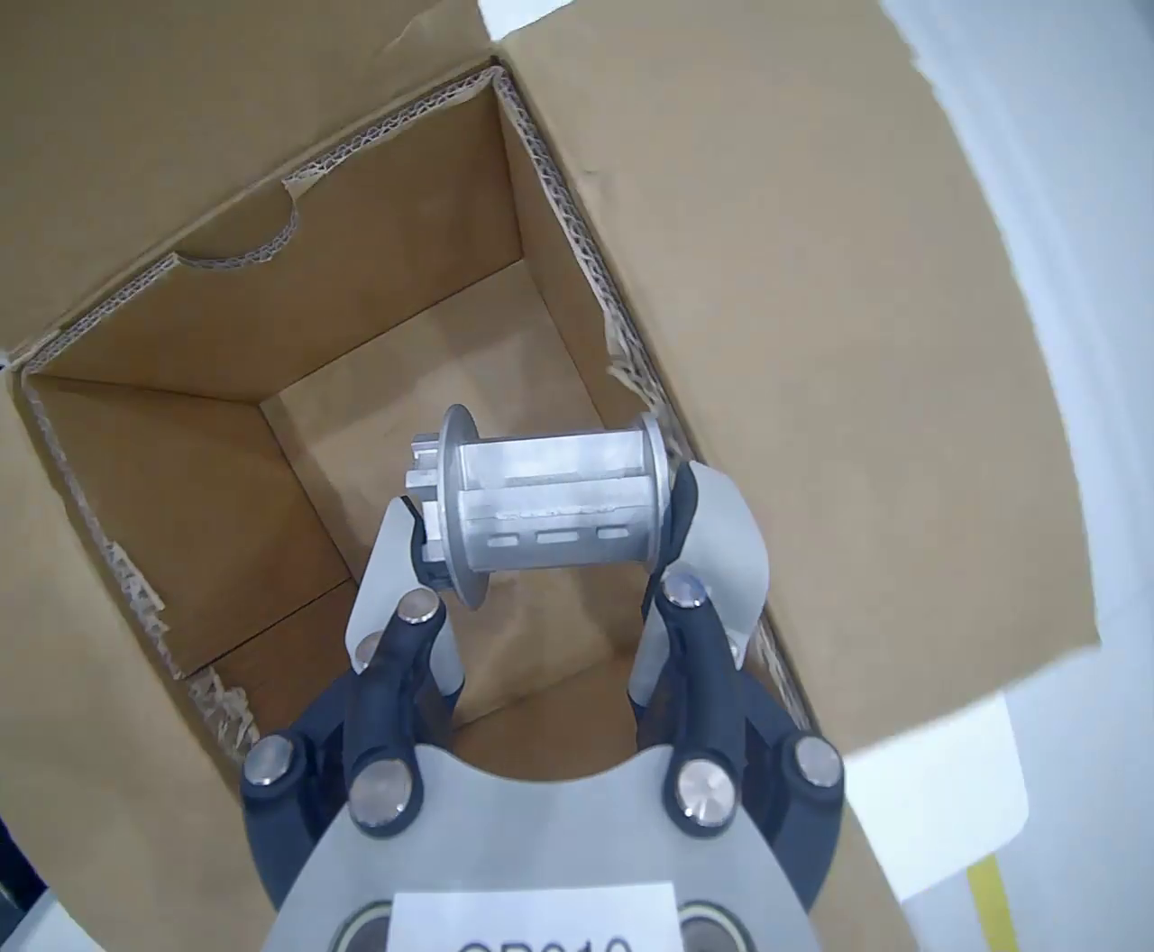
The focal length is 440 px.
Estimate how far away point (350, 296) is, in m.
0.240
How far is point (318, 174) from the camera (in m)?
0.158
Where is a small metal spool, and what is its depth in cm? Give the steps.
Pixel: (550, 516)
Edges: (423, 518), (668, 457)
Size in pixels = √((668 - 423)² + (518 - 457)²) = 252 px
True size ≈ 6.2 cm
Distance = focal length · true size / size in pixels = 440 · 6.2 / 252 = 10.8 cm
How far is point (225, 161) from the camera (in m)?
0.147
